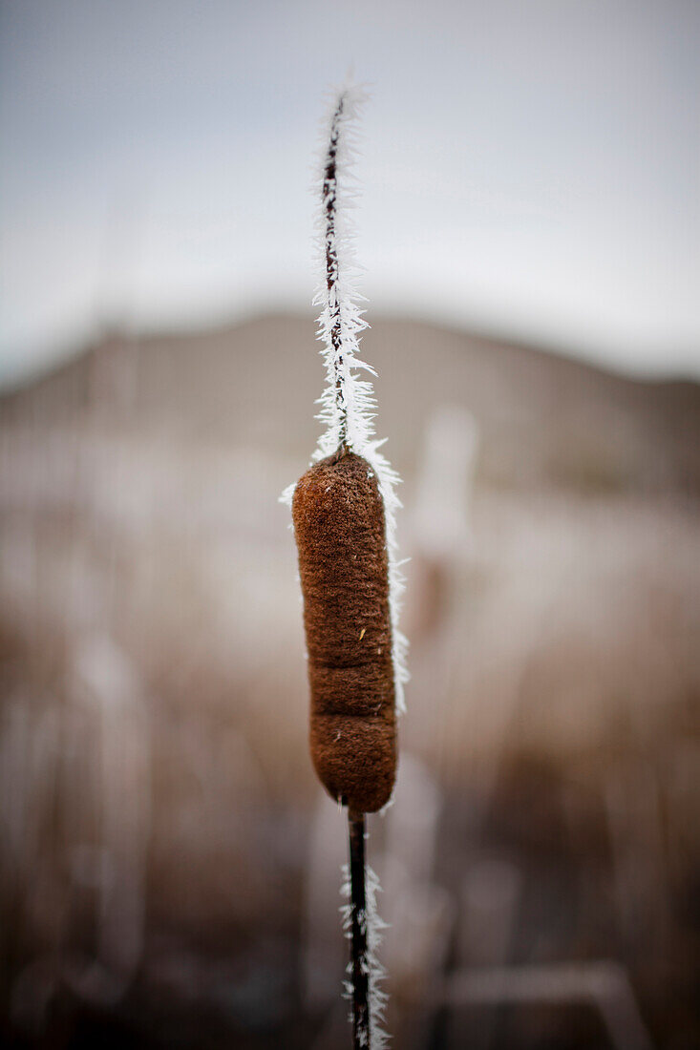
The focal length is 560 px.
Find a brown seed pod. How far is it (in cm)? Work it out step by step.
Pixel: (346, 629)
Edge pixels: (336, 455), (362, 811)
Apparent span = √((362 − 336)² + (811 − 455)²) = 357 px
Physical span ≈ 12.0 cm
Distance from the camera = focal length × physical span ÷ apparent span = 560 × 12.0 ÷ 357 = 18.8 cm
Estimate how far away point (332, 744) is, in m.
0.195
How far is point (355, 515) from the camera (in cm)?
17.7
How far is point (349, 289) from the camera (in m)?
0.170
